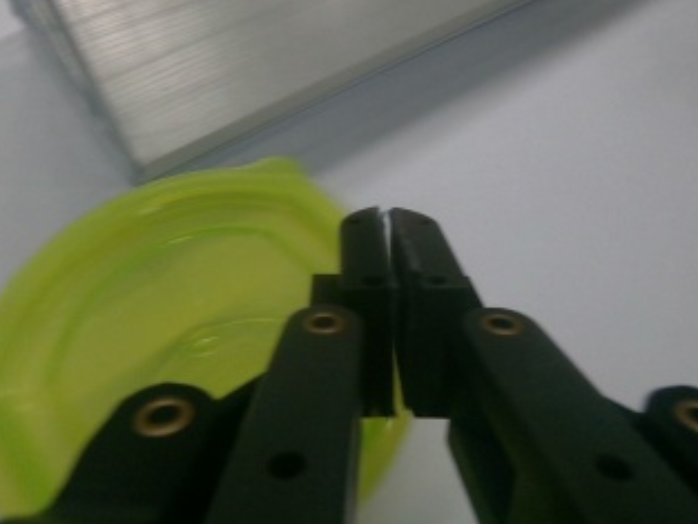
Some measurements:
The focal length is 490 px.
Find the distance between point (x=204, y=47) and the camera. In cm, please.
25.1 cm
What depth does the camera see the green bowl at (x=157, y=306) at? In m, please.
0.162 m
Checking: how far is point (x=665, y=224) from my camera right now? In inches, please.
8.5 in
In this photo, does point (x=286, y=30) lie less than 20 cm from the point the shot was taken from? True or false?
false
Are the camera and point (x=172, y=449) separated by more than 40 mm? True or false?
true
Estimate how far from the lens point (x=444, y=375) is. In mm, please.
85 mm
